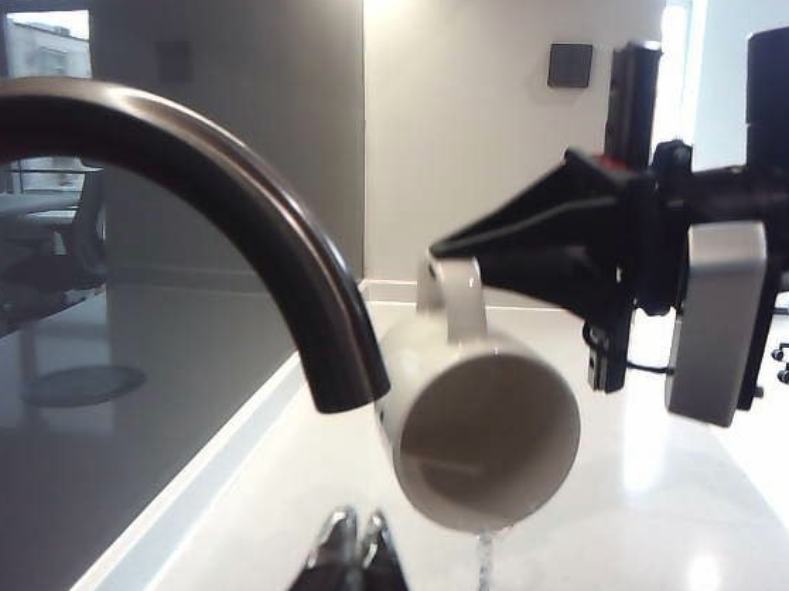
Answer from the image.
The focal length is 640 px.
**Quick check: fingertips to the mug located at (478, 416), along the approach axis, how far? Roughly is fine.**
Estimated 0.18 metres.

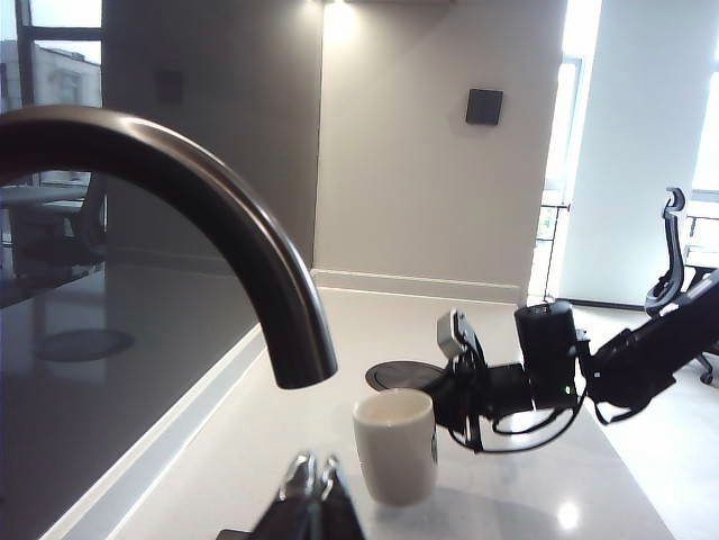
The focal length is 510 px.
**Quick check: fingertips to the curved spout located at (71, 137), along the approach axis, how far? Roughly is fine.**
Estimated 0.10 metres.

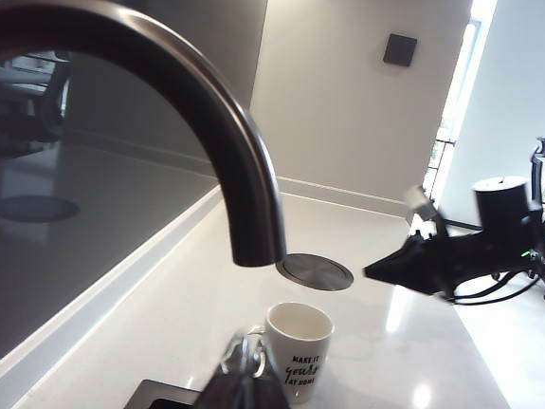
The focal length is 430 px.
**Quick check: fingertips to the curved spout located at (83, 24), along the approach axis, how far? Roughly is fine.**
Estimated 0.10 metres.

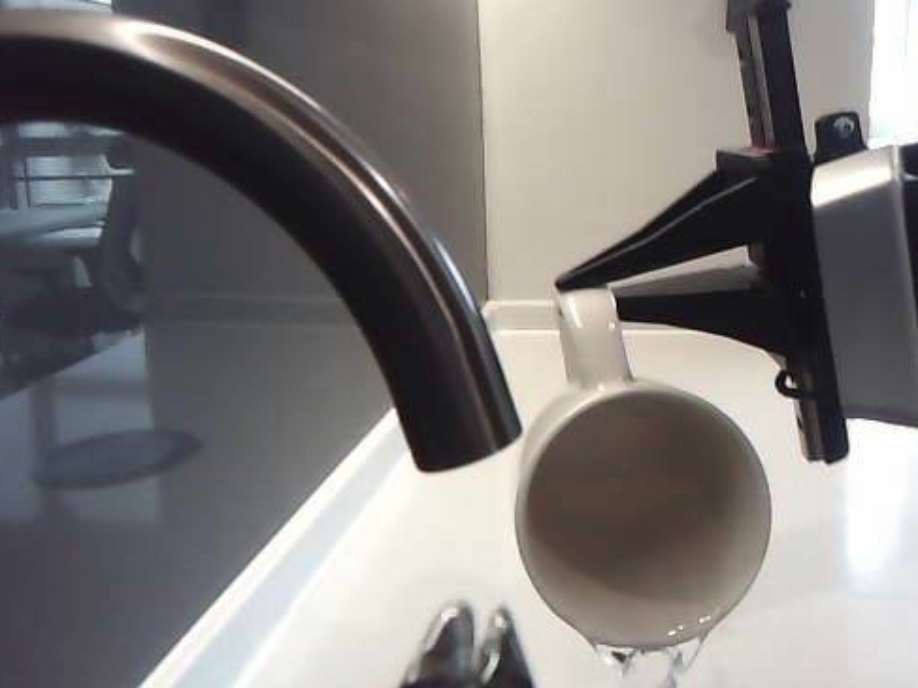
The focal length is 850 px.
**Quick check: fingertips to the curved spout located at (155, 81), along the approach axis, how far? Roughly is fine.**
Estimated 0.10 metres.

